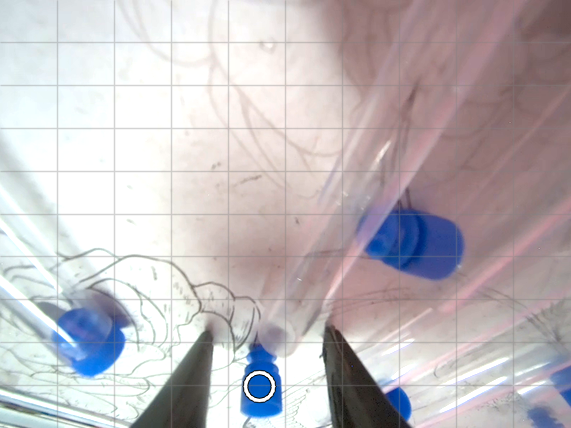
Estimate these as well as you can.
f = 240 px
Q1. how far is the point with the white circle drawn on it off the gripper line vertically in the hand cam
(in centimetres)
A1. 0.5 down

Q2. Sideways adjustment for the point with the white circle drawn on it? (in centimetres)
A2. 0.4 to the left

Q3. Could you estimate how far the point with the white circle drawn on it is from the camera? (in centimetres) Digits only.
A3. 8.7

